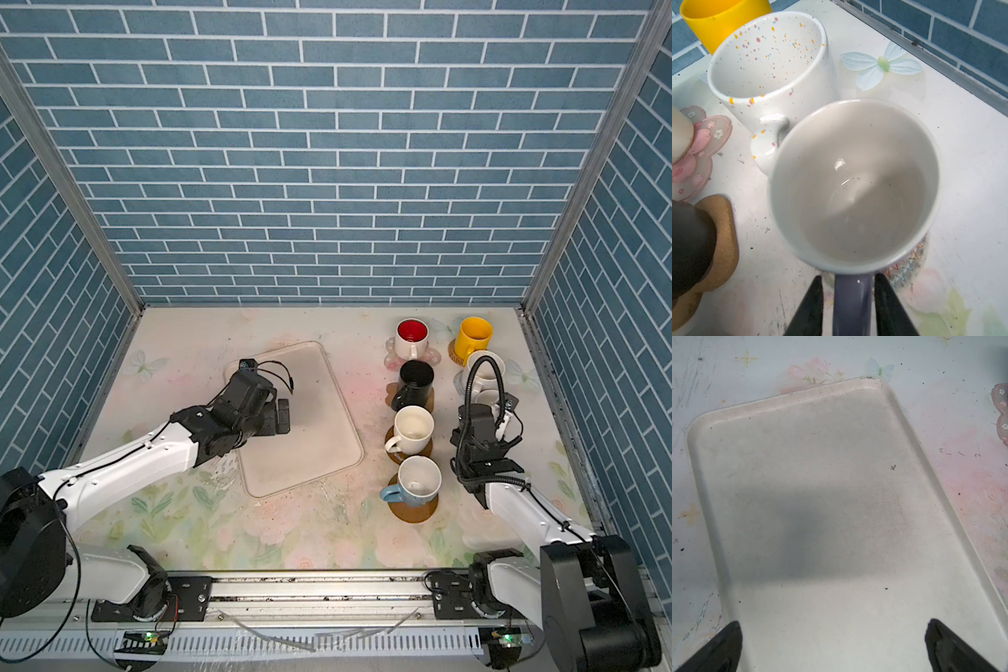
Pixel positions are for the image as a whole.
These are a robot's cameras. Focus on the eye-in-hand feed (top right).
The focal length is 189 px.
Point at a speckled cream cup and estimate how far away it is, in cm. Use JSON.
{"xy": [772, 67], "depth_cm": 18.2}
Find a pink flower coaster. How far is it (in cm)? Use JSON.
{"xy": [698, 163], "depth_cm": 23.7}
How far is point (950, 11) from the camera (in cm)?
25.9
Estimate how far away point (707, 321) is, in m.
0.163
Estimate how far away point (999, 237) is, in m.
0.150
